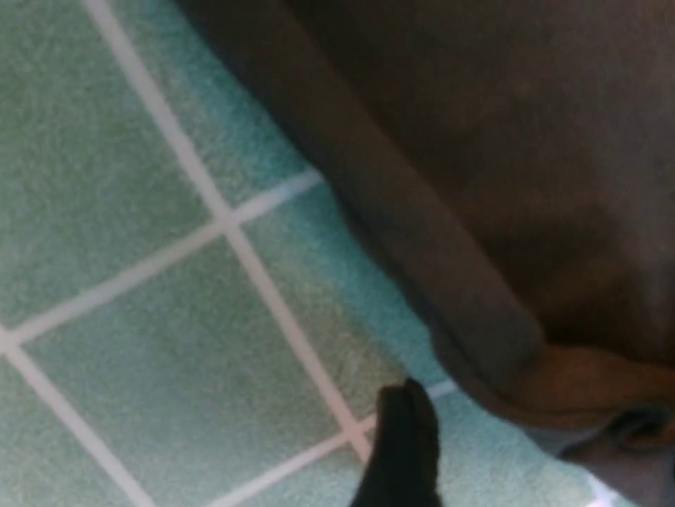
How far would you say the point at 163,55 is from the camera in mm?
94

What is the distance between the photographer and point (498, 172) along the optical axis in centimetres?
11.2

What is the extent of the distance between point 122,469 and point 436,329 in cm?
6.3

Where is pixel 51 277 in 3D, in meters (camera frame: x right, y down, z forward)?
(-0.046, 0.004, 0.101)

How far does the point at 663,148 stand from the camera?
0.116 metres

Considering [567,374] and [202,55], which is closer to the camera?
[202,55]

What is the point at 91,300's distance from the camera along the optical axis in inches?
4.10

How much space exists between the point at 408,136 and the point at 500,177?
0.018m

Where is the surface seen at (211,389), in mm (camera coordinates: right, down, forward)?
(-23, 25, 114)

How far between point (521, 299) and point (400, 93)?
44mm

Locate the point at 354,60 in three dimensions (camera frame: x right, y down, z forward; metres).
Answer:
(0.003, -0.030, 0.101)

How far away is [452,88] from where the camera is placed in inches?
4.17

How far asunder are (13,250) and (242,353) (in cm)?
4.1

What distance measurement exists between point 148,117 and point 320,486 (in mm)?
79

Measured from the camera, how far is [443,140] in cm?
10.8

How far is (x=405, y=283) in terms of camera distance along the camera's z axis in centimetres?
11.3

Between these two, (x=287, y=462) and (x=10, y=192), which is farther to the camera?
(x=287, y=462)

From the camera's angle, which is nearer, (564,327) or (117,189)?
(117,189)

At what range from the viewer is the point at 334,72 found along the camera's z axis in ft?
0.330

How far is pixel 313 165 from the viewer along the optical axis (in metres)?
0.104

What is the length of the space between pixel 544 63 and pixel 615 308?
0.049 m
